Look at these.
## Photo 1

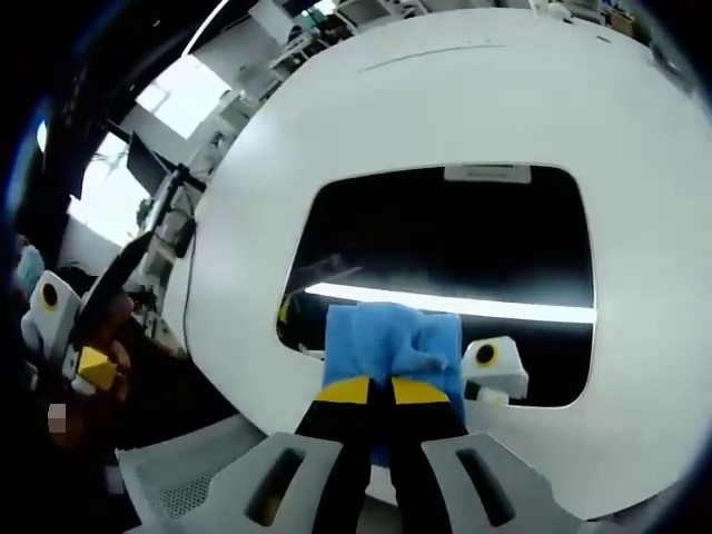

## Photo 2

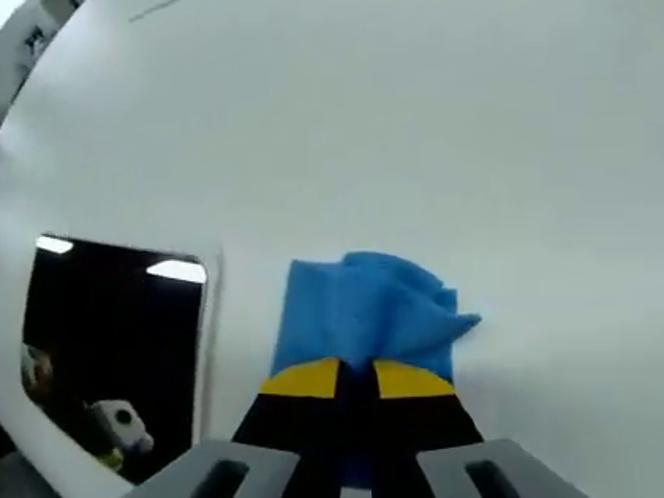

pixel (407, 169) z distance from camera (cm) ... 16.6
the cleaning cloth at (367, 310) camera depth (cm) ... 11.6
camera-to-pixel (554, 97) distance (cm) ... 15.5
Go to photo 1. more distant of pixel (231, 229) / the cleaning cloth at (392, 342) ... pixel (231, 229)
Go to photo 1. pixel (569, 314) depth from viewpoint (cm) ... 9.4
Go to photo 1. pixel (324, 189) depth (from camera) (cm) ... 22.0
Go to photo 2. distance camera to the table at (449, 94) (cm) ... 17.2
